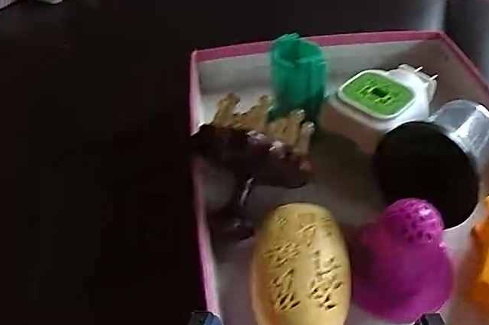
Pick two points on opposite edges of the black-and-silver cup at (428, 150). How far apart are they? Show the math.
Real size ≈ 5.1 cm
Edge pixels: (386, 133), (481, 173)
Apparent size = √((481 − 386)² + (173 − 133)²) = 103 px
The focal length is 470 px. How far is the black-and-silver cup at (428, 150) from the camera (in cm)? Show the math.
Distance = focal length × real size ÷ apparent size = 470 × 5.1 ÷ 103 = 23.3 cm
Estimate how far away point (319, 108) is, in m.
0.266
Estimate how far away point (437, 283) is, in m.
0.218
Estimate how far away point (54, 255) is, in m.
0.230
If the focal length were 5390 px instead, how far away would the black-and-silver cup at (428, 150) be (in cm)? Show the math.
Distance = focal length × real size ÷ apparent size = 5390 × 5.1 ÷ 103 = 266.9 cm
